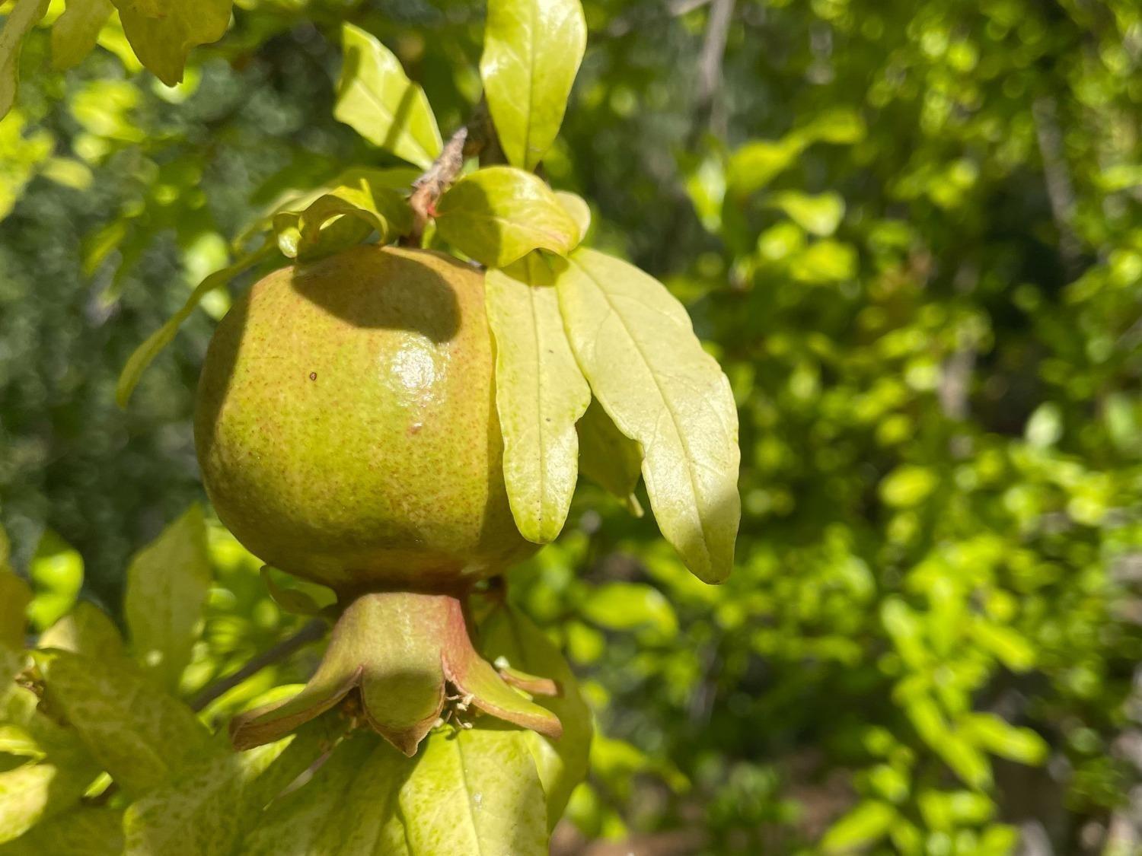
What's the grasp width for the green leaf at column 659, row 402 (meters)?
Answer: 0.020 meters
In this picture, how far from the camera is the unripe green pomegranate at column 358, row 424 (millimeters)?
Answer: 217 millimeters
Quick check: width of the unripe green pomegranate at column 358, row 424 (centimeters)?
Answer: 5.6 centimeters
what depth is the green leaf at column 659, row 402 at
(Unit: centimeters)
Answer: 22.6 centimeters
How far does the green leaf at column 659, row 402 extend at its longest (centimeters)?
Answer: 5.8 centimeters
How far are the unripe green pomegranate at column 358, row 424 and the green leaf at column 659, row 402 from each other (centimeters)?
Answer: 5.0 centimeters
